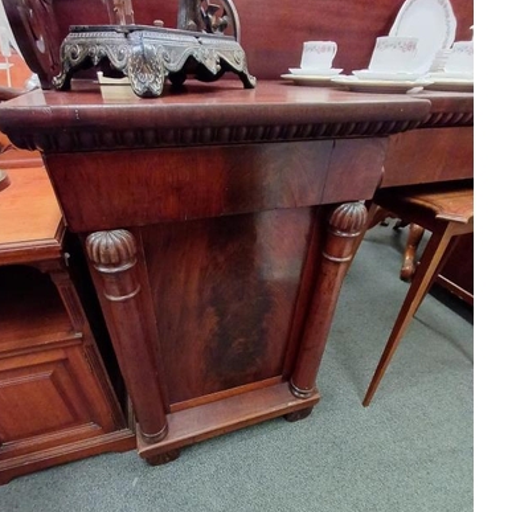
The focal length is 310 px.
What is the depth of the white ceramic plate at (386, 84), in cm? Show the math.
Edges: (331, 81), (425, 86)
Real span ~ 17.8 cm
Span in the image = sqrt((425 - 331)**2 + (86 - 81)**2) = 94 px
Depth = focal length * real span / span in the image = 310 * 17.8 / 94 = 58.7 cm
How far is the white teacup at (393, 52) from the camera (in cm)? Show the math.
Edges: (371, 54), (416, 54)
Real span ~ 8.5 cm
Span in the image = 416 - 371 = 45 px
Depth = focal length * real span / span in the image = 310 * 8.5 / 45 = 58.6 cm
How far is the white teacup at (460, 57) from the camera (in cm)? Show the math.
Edges: (458, 41), (458, 73)
Real span ~ 7.7 cm
Span in the image = 73 - 41 = 32 px
Depth = focal length * real span / span in the image = 310 * 7.7 / 32 = 74.6 cm
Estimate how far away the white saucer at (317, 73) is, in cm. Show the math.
Edges: (288, 72), (342, 72)
Real span ~ 12.2 cm
Span in the image = 342 - 288 = 54 px
Depth = focal length * real span / span in the image = 310 * 12.2 / 54 = 70.0 cm
